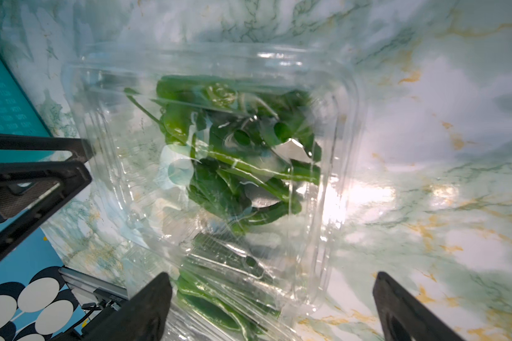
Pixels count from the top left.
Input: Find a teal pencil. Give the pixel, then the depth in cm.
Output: no teal pencil visible
